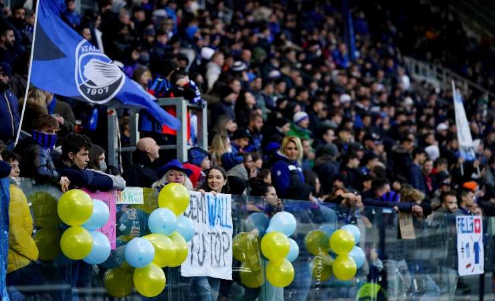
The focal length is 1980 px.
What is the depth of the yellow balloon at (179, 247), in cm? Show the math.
Edges: (176, 231), (176, 266)
True size ≈ 29.5 cm
Size in the image = 266 - 231 = 35 px
Depth = focal length * true size / size in the image = 1980 * 29.5 / 35 = 1668.9 cm
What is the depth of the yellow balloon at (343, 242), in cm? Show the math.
Edges: (341, 228), (341, 255)
True size ≈ 28.5 cm
Size in the image = 255 - 228 = 27 px
Depth = focal length * true size / size in the image = 1980 * 28.5 / 27 = 2090.0 cm
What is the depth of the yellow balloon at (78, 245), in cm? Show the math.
Edges: (76, 226), (76, 260)
True size ≈ 25.0 cm
Size in the image = 260 - 226 = 34 px
Depth = focal length * true size / size in the image = 1980 * 25.0 / 34 = 1455.9 cm
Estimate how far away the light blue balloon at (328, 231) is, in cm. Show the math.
Edges: (319, 226), (330, 235)
True size ≈ 15.7 cm
Size in the image = sqrt((330 - 319)^2 + (235 - 226)^2) = 14 px
Depth = focal length * true size / size in the image = 1980 * 15.7 / 14 = 2220.4 cm
